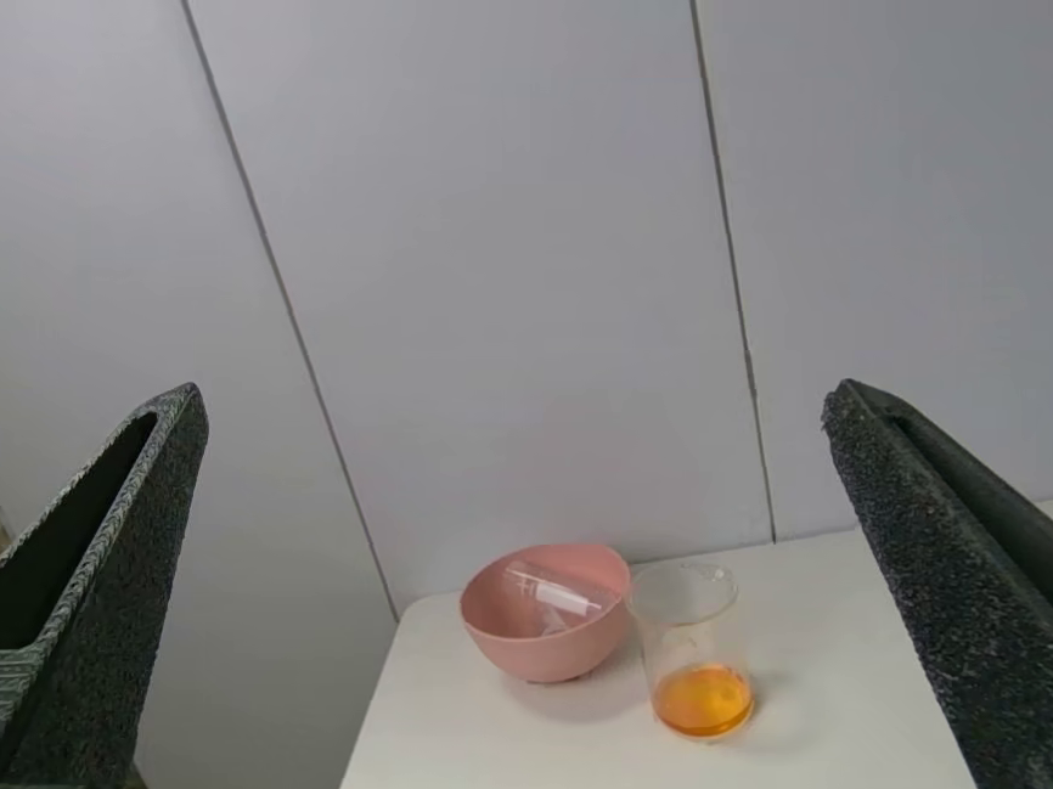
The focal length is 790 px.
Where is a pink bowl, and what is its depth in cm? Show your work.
Pixel: (555, 658)
Opposite edges: (462, 617), (626, 610)
Size in the image = sqrt((626 - 462)**2 + (617 - 610)**2) = 164 px
Real size ~ 13.8 cm
Depth = focal length * real size / size in the image = 790 * 13.8 / 164 = 66.5 cm
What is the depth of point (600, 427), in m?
0.750
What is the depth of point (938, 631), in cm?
9.2
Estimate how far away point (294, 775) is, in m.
0.998
